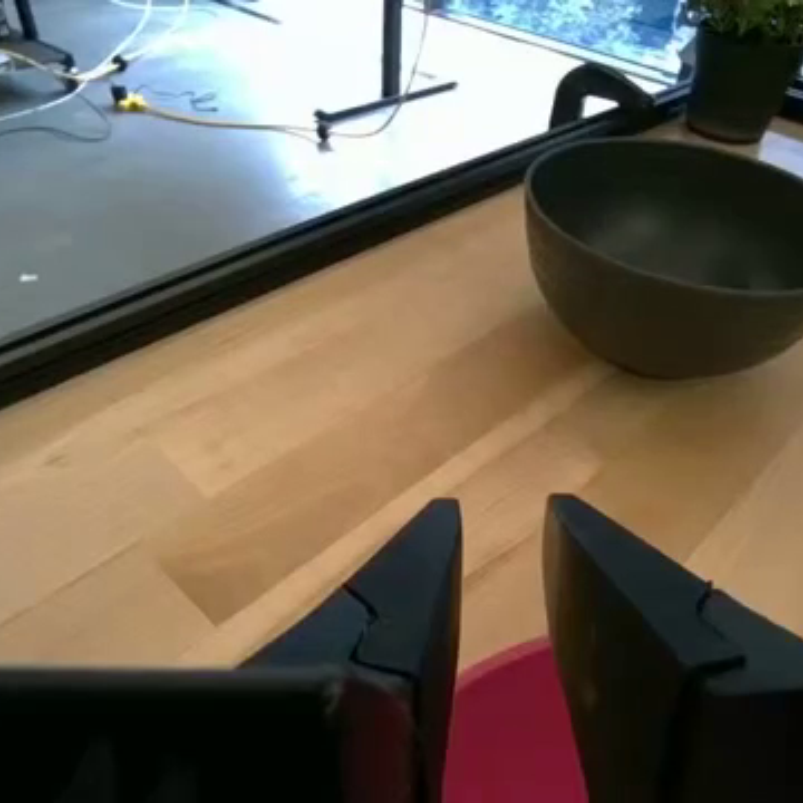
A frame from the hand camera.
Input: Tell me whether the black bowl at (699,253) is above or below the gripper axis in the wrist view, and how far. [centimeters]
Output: Up 0.2 cm
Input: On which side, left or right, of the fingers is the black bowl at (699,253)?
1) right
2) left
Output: 1
